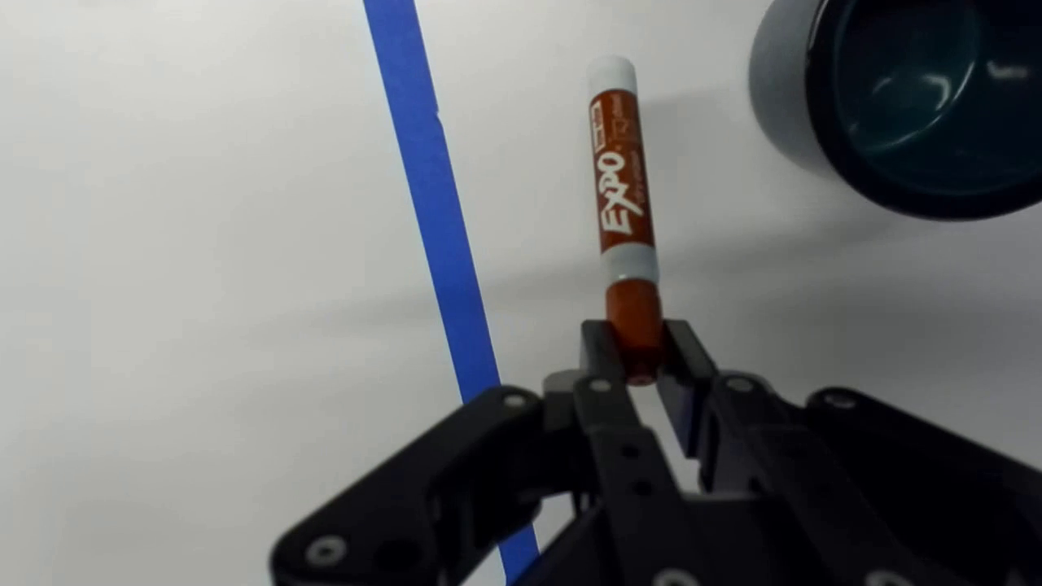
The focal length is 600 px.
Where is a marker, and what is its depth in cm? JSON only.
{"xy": [628, 255], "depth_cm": 17.3}
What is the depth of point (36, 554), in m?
0.406
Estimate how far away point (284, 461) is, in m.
0.359
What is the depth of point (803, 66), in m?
0.186
